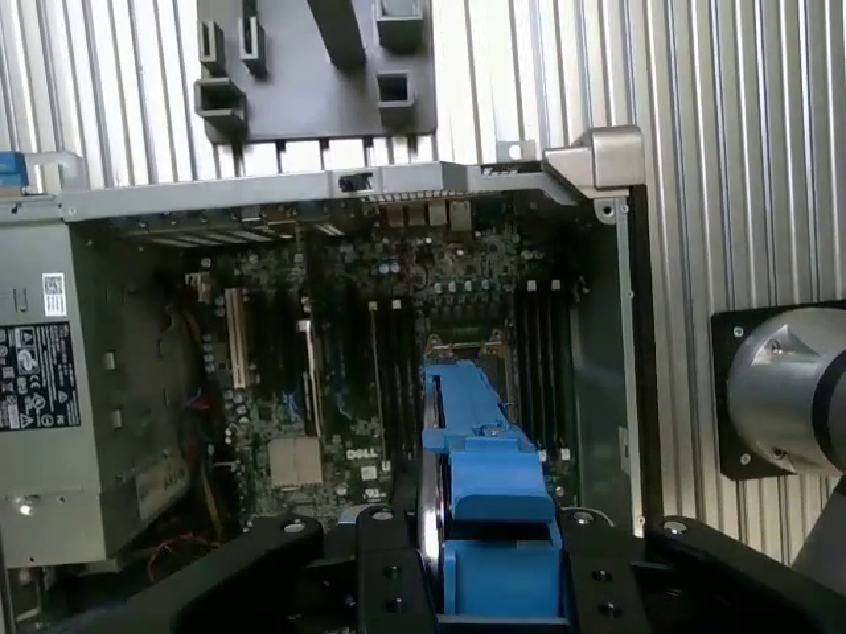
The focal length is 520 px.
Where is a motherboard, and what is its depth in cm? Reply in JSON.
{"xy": [321, 320], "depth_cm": 41.4}
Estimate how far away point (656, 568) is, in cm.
9.8
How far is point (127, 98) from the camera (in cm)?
46.1
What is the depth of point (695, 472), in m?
0.491
